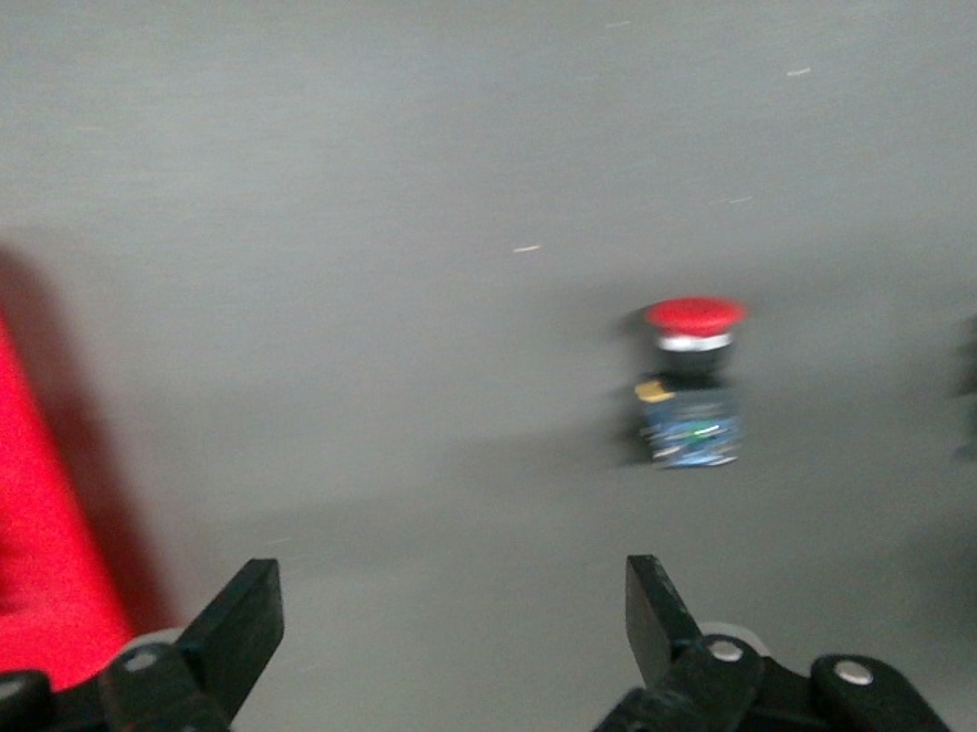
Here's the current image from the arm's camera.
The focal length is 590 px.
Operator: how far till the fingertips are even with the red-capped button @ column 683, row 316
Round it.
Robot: 4 in
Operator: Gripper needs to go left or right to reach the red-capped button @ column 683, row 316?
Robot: right
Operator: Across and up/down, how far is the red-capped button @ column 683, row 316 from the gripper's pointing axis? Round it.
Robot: 4 in right, 3 in up
